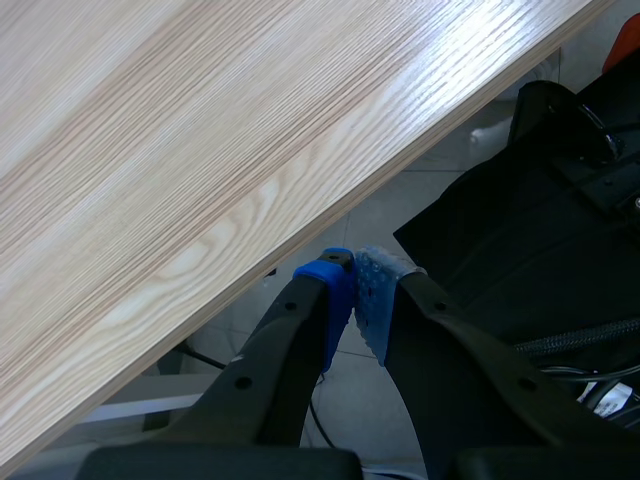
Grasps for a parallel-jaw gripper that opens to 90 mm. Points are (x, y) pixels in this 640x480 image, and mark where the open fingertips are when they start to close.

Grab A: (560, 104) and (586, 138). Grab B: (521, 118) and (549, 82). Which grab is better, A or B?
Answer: B

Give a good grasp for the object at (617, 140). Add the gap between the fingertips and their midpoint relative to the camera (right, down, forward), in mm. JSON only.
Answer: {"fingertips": [[554, 137], [592, 104]], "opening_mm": 43, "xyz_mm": [235, -119, 365]}

